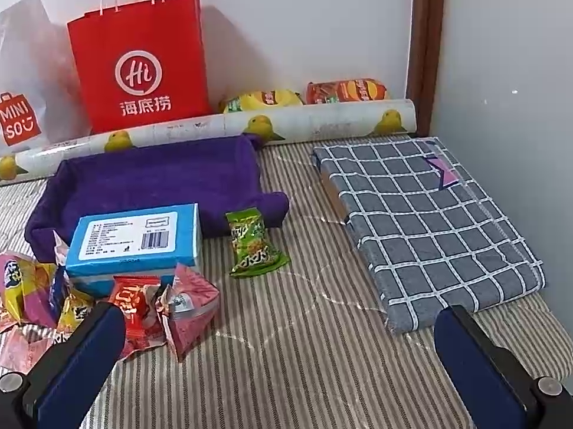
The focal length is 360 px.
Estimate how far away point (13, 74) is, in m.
0.472
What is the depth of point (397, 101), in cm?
65.0
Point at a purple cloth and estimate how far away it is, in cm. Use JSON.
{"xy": [215, 174], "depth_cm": 56.8}
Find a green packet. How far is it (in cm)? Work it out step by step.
Pixel: (255, 257)
Edges: (247, 208), (261, 273)
Span in the image = √((261 − 247)² + (273 − 208)²) = 66 px
Actual span ≈ 7.7 cm
Depth = focal length × actual span / span in the image = 360 × 7.7 / 66 = 42.0 cm
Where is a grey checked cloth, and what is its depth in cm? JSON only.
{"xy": [435, 241], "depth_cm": 41.1}
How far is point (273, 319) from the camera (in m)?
0.360
